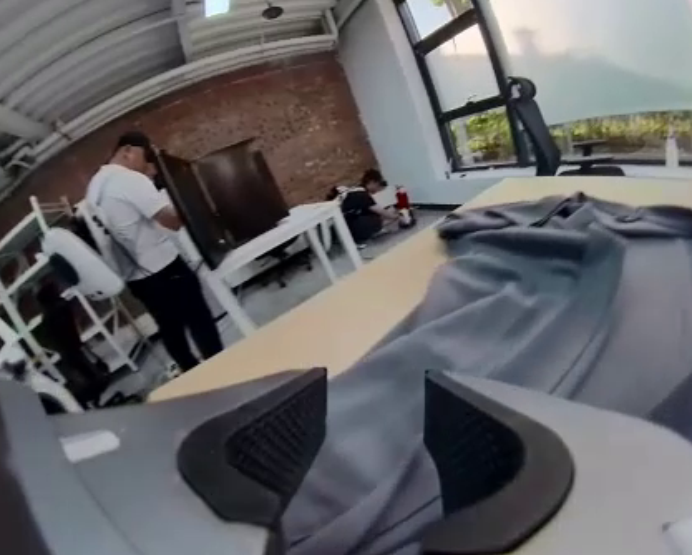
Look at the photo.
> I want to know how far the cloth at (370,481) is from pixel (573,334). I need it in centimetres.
About 19.7 centimetres.
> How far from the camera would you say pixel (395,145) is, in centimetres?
About 282.1 centimetres.
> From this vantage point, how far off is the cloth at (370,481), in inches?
About 6.0 inches.
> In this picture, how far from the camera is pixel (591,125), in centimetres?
About 113.7 centimetres.
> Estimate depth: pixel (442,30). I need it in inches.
About 63.7 inches.
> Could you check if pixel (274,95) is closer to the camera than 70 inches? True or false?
False.
